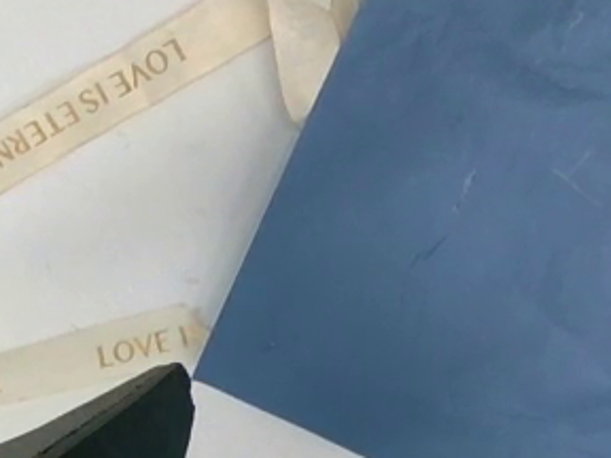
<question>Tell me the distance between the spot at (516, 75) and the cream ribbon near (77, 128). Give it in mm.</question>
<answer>181 mm.</answer>
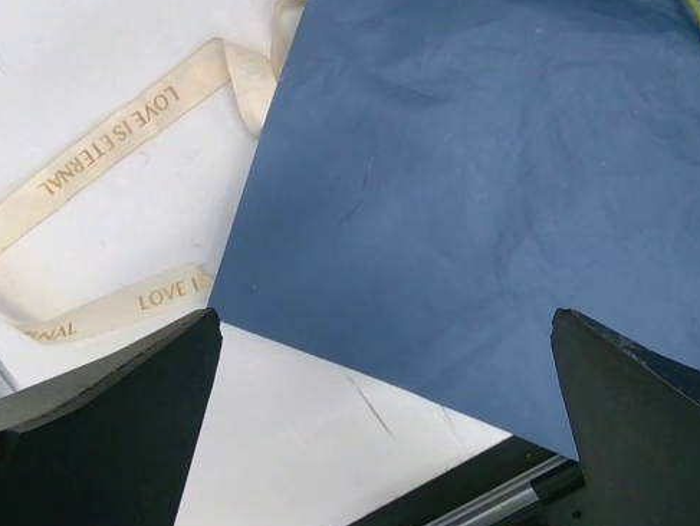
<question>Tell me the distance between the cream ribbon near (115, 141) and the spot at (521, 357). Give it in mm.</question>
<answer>288 mm.</answer>
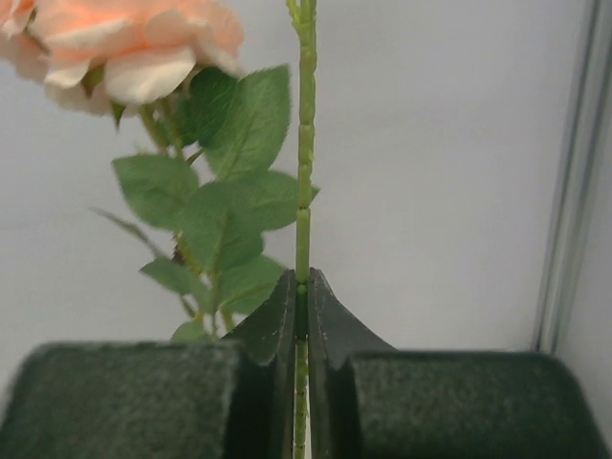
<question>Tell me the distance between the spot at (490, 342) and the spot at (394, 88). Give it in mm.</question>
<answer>405 mm.</answer>
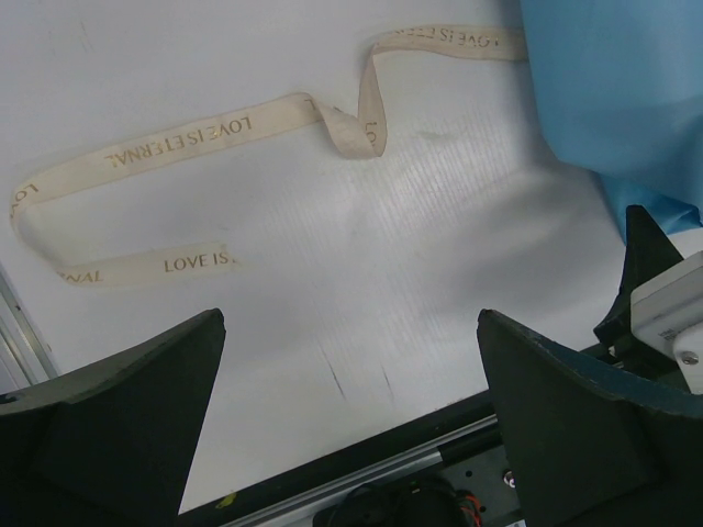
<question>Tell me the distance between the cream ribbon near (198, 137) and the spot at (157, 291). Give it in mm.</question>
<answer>125 mm.</answer>
